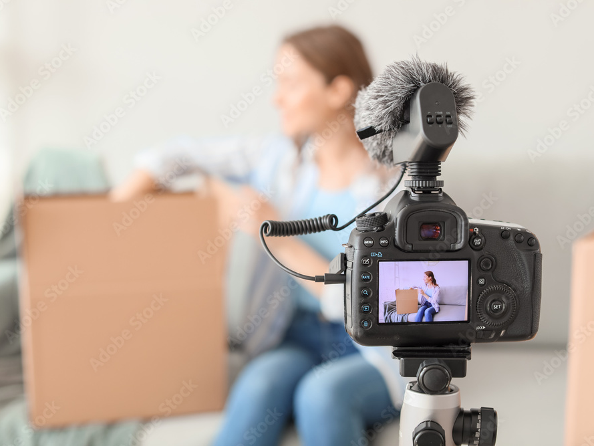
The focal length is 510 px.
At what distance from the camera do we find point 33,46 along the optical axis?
5.18 ft

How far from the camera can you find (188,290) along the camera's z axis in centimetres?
118

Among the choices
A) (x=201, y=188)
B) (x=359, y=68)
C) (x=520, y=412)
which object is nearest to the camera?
(x=520, y=412)

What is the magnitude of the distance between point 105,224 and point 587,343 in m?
0.99

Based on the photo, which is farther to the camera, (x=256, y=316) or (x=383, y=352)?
(x=256, y=316)

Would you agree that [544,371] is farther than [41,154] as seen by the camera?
No

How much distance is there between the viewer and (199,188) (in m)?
1.51

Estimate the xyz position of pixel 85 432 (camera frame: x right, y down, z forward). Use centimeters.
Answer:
(-47, 47, 114)

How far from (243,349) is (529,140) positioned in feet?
3.10

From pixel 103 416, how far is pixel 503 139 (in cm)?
121

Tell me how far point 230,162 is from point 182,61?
1.27ft

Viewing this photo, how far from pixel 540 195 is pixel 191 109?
1.02 metres

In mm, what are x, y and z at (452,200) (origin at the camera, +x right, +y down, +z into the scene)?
(157, -22, 517)

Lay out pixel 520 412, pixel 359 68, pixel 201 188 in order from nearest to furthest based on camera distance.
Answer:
pixel 520 412
pixel 359 68
pixel 201 188

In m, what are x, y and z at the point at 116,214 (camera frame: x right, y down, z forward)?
(-0.40, -0.02, 1.12)

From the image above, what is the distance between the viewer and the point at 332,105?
49.9 inches

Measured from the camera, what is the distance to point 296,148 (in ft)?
4.50

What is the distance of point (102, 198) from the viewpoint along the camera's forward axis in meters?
1.15

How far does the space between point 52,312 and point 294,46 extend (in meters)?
0.85

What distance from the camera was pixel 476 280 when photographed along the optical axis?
0.51 metres

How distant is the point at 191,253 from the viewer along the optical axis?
1.16m

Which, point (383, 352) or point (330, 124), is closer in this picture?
point (383, 352)

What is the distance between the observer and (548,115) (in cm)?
133
